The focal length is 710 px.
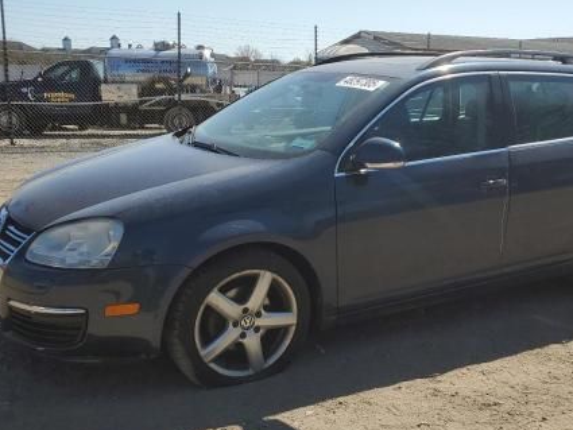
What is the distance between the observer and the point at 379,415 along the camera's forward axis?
3.40 meters

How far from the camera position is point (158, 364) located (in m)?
3.92

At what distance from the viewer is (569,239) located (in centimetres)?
474

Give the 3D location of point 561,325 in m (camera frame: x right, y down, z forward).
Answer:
(1.81, 0.73, 4.58)

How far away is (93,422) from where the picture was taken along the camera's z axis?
3.32 m

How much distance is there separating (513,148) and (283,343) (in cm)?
192

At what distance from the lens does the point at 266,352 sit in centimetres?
379

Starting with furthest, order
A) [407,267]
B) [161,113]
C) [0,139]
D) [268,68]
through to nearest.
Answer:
1. [268,68]
2. [161,113]
3. [0,139]
4. [407,267]

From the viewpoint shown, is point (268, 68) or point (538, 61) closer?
point (538, 61)

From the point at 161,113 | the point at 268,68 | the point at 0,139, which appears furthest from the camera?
the point at 268,68

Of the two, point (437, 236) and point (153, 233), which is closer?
point (153, 233)

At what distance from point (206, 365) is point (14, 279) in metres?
1.01

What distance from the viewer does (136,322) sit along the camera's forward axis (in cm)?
341

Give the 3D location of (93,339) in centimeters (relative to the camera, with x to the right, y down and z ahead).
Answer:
(-90, 58, 341)

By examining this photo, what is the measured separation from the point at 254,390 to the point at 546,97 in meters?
2.75

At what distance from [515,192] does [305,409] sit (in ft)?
6.44

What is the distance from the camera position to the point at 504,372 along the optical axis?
388 cm

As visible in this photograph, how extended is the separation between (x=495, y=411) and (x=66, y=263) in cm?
218

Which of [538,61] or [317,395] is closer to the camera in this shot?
[317,395]

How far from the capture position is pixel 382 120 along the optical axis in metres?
4.00

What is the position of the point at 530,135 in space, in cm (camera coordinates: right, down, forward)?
(157, -51, 452)

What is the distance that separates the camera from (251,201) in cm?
359

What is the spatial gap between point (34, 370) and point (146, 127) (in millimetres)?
16081
